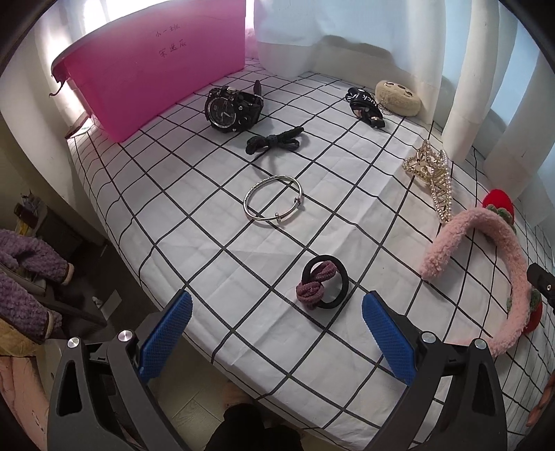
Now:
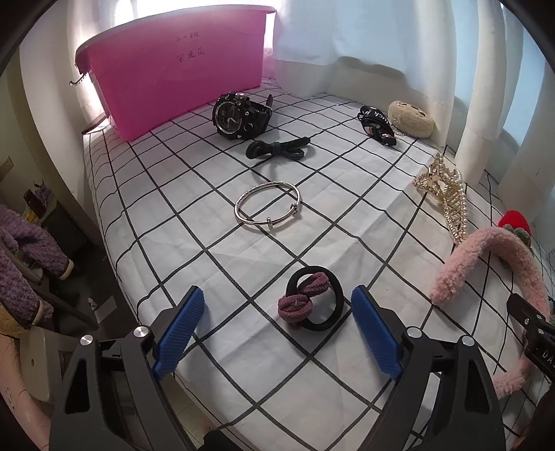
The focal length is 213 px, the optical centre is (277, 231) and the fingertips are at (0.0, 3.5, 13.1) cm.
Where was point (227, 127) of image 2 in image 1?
[221, 122]
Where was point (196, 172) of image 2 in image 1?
[198, 171]
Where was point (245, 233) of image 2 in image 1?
[257, 229]
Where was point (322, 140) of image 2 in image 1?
[314, 126]
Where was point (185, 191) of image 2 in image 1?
[192, 192]
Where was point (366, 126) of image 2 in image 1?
[355, 109]
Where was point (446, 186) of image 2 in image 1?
[433, 170]
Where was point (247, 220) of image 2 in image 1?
[257, 217]
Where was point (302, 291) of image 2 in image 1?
[315, 278]
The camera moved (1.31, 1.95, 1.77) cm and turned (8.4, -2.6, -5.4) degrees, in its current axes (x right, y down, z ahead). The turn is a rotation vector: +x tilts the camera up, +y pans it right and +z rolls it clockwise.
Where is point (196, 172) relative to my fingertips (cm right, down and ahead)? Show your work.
In image 1: (198, 171)
Lens distortion: small
With the camera's turn undone = (198, 171) rotated by (-8.4, 2.6, 5.4) degrees = (215, 198)
Parallax in y = 198 − 172 = 26 px
Pixels from centre = 198 − 231 = -33 px
Depth = (focal length × move down − pixels from centre × move ahead) ÷ parallax = (213 × 1.95 − (-33) × 1.77) ÷ 26 = (415.35 − (-58.41)) ÷ 26 = 473.76 ÷ 26 = 18.2 cm
Right of the camera ≈ -7.5 cm
Down from the camera ≈ -5.5 cm
Offset = (right, down, depth) − fingertips = (-7.5, -5.5, 18.2) − (0.0, 3.5, 13.1) = (-7.5, -9.0, 5.1) cm
Between the fingers? no
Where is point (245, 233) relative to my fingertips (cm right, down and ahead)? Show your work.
In image 1: (257, 229)
Lens distortion: small
With the camera's turn undone = (257, 229) rotated by (-8.4, 2.6, 5.4) degrees = (265, 259)
Parallax in y = 259 − 233 = 26 px
Pixels from centre = 259 − 231 = 28 px
Depth = (focal length × move down − pixels from centre × move ahead) ÷ parallax = (213 × 1.95 − 28 × 1.77) ÷ 26 = (415.35 − 49.56) ÷ 26 = 365.79 ÷ 26 = 14.1 cm
Right of the camera = (x − centre x) × depth ÷ focal length = (245 − 277) × 14.1 ÷ 213 = -2.1 cm
Down from the camera = (y − centre y) × depth ÷ focal length = (233 − 231) × 14.1 ÷ 213 = 0.1 cm
Offset = (right, down, depth) − fingertips = (-2.1, 0.1, 14.1) − (0.0, 3.5, 13.1) = (-2.1, -3.4, 1.0) cm
Between the fingers? no
